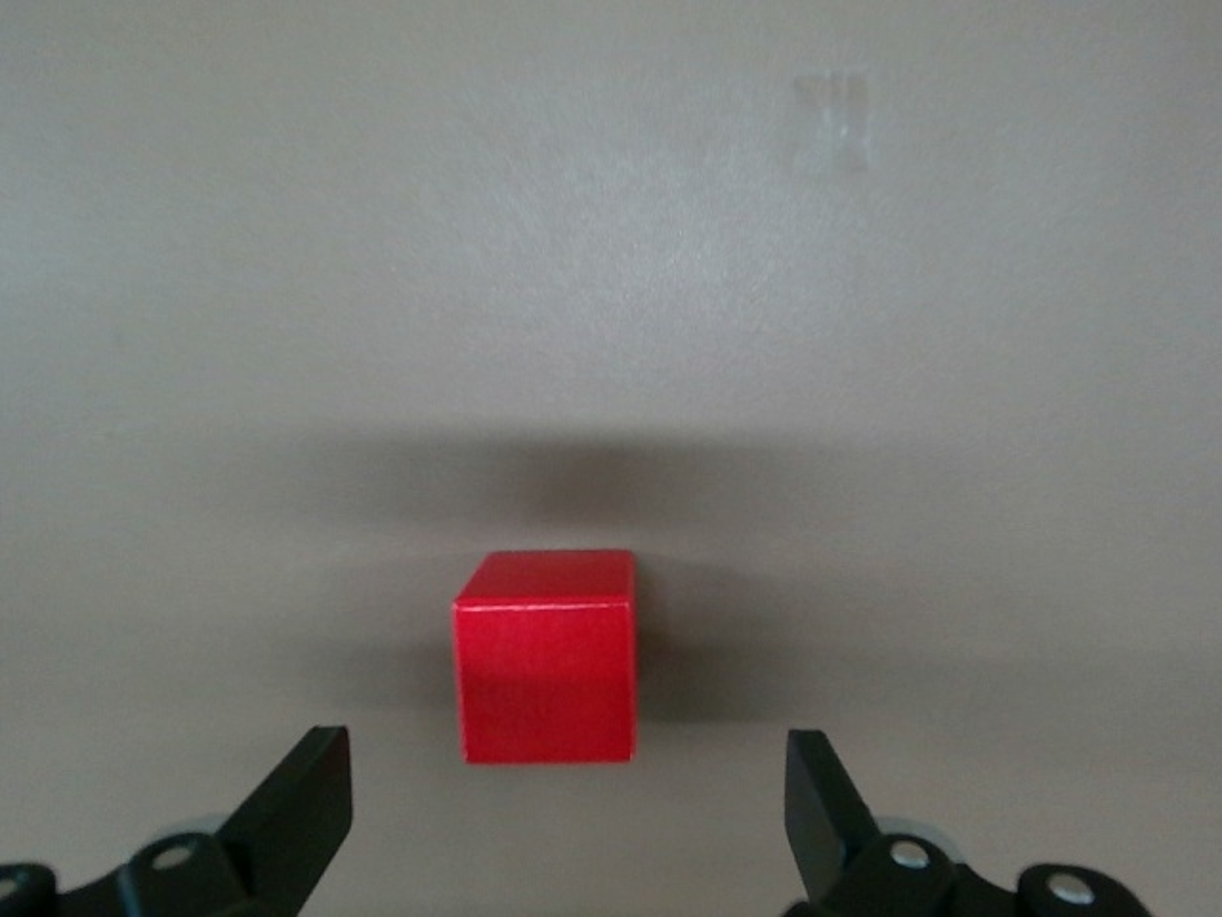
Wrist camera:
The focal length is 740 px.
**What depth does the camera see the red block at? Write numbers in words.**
One hundred ninety-nine millimetres.

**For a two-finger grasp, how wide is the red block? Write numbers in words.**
Forty-nine millimetres.

